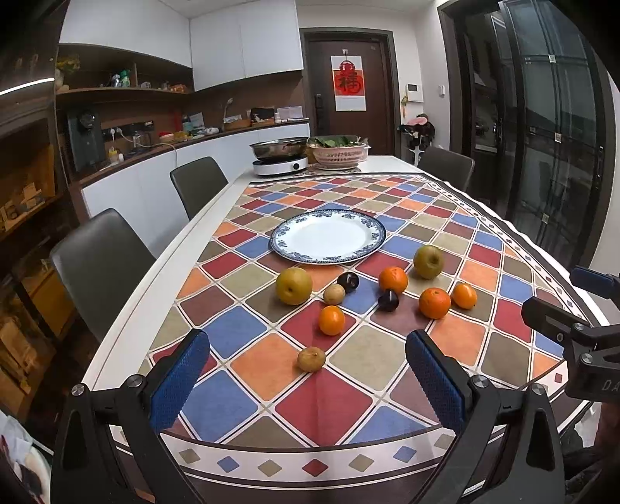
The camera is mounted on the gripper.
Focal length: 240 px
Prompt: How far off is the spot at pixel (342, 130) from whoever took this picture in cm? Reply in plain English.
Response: About 228.9 centimetres from the camera.

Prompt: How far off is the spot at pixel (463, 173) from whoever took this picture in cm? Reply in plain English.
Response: About 73.5 centimetres from the camera.

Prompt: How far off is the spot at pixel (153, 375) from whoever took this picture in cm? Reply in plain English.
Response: About 6.5 centimetres from the camera.

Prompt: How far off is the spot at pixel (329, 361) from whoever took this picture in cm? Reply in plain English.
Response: About 23.7 centimetres from the camera.

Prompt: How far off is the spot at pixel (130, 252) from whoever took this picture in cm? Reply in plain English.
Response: About 71.0 centimetres from the camera.

